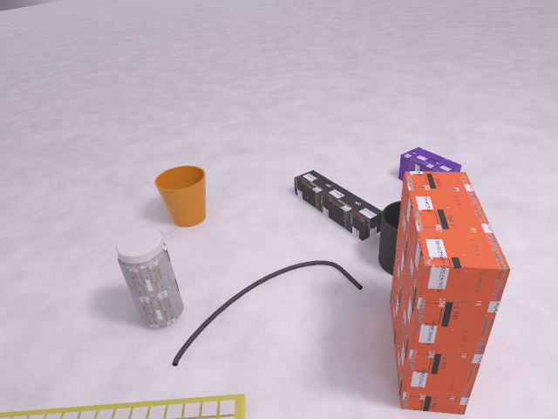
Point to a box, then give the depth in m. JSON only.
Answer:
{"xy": [443, 291], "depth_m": 0.341}

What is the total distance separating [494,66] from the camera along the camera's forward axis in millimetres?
1401

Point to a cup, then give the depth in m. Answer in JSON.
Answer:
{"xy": [187, 199], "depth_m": 0.712}

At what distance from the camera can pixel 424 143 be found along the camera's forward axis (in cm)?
96.3

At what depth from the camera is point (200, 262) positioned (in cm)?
67.0

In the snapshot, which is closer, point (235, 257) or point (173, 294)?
point (173, 294)

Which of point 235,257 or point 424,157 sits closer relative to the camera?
point 235,257

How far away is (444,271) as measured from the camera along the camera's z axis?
12.96 inches

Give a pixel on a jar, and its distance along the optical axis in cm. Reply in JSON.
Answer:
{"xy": [150, 277], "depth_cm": 50.8}

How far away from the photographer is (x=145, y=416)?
0.44m

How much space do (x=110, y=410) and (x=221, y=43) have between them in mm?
1903

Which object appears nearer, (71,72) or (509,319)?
(509,319)

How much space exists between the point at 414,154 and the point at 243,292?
1.447ft

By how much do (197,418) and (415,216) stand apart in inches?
12.10

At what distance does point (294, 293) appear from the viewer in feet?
1.96

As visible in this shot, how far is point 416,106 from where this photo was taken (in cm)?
115.4

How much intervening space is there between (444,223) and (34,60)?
89.09 inches

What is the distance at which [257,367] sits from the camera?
0.50 m

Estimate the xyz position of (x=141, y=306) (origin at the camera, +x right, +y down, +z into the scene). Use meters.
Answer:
(-0.178, 0.126, 0.535)

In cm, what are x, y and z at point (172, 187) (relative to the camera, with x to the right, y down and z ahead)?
(-20.0, -4.2, 77.1)
